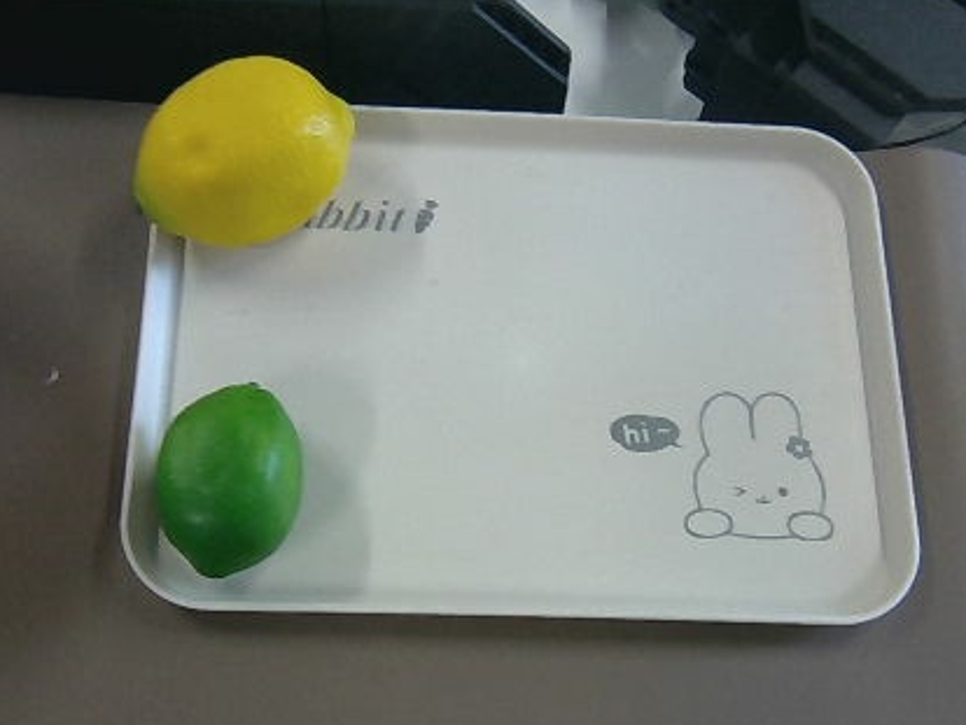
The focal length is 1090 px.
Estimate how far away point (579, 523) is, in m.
0.43
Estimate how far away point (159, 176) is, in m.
0.41
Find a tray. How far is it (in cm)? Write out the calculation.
Pixel: (577, 355)
Edges: (139, 356), (897, 373)
Span in the image = sqrt((897 - 139)^2 + (373 - 356)^2) = 758 px
Real span ≈ 30.8 cm
Depth = focal length * real span / span in the image = 1090 * 30.8 / 758 = 44.3 cm
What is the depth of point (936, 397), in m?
0.45
